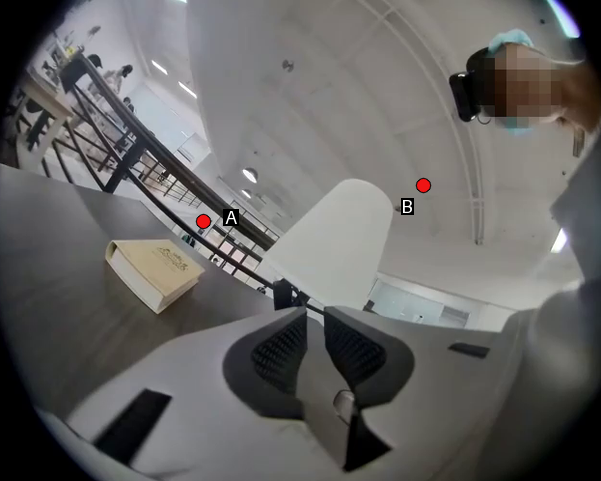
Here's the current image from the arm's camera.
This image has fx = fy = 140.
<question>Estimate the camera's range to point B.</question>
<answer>213 cm</answer>
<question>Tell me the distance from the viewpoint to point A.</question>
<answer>490 cm</answer>
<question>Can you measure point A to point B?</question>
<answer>661 cm</answer>
